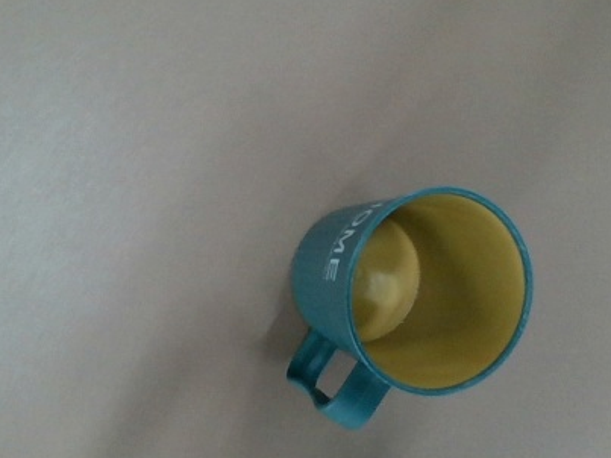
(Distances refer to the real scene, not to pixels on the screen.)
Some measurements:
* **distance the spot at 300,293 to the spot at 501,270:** 9 cm
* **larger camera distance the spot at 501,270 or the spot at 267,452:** the spot at 267,452
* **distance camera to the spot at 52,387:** 27 cm
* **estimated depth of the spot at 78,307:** 28 cm
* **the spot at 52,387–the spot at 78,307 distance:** 4 cm
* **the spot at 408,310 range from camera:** 33 cm
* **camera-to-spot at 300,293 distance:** 29 cm
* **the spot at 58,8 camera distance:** 28 cm
